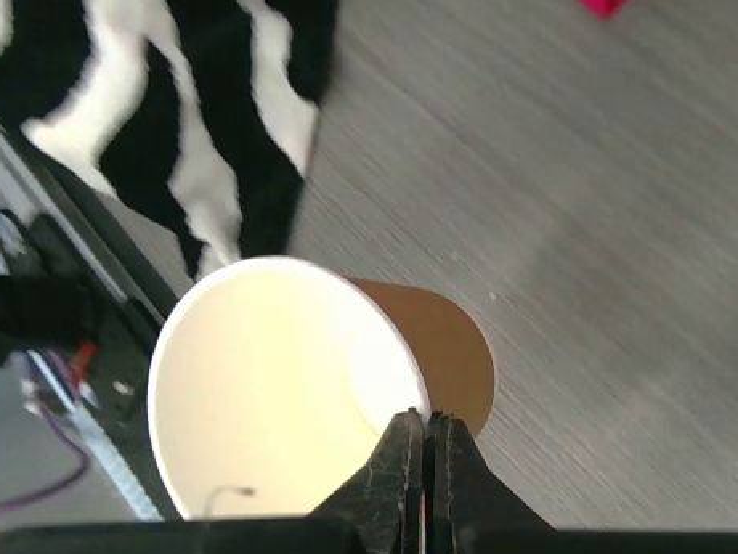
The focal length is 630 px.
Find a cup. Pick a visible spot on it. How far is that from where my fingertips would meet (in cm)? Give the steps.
Where the fingertips would meet: pixel (433, 432), depth ≈ 14.9 cm
Cup: pixel (287, 363), depth ≈ 19.6 cm
Forward = object depth - fingertip depth = 19.6 - 14.9 = 4.7 cm
Right of the fingertips ≈ -4.6 cm
Down from the fingertips ≈ -1.6 cm
Distance = sqrt(forward^2 + right^2 + down^2) = sqrt(4.7^2 + (-4.6)^2 + (-1.6)^2) = 6.8 cm
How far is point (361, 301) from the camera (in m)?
0.150
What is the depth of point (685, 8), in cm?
30.9
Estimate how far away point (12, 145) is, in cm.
56.4
